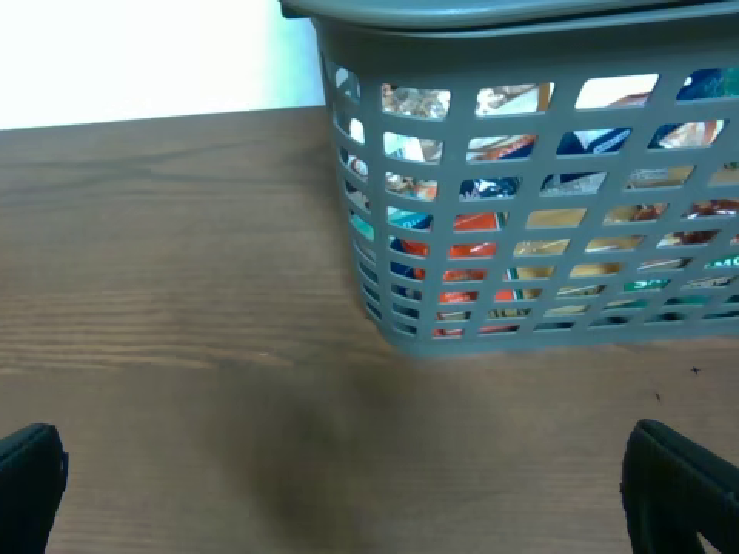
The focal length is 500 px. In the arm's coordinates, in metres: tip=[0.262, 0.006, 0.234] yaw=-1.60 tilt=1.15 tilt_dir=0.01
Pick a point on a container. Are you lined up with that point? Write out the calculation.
Container: at (564, 128)
Spot straight below the gripper: below the picture
Gap right in the picture: about 0.101 m
Gap up in the picture: about 0.135 m
Picture right, in the arm's axes = (cos(yaw), sin(yaw)) = (cos(-1.60), sin(-1.60)) = (-0.029, -1.000)
Picture up, in the arm's axes = (-sin(yaw), cos(yaw)) = (1.000, -0.029)
Move = gap right * picture right + gap up * picture up = 0.101 * (-0.029, -1.000) + 0.135 * (1.000, -0.029) = (0.132, -0.105) m
Target = tip + move = (0.262, 0.006) + (0.132, -0.105) = (0.394, -0.099) m
Length of the move = sqrt(0.132^2 + (-0.105)^2) = 0.169 m
Lined up (within 0.02 m)? 0.169 >= 0.02, so no
